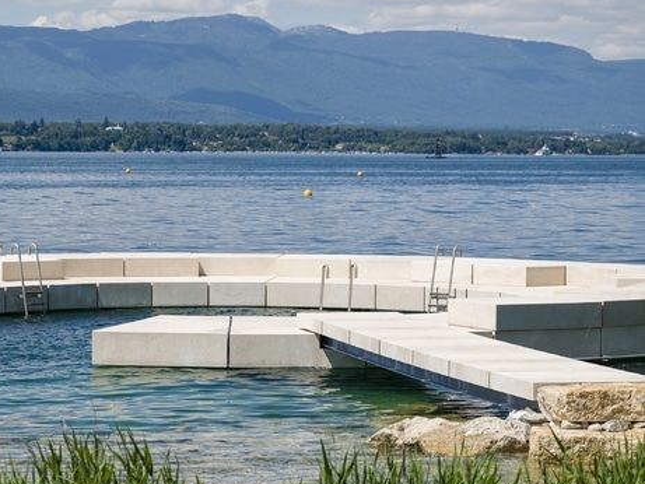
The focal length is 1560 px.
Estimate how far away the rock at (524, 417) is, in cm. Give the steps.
Endpoints: (509, 412), (547, 421)
Real size ~ 34.2 cm
Apparent size = sqrt((547 - 509)**2 + (421 - 412)**2) = 39 px
Depth = focal length * real size / apparent size = 1560 * 34.2 / 39 = 1368.0 cm
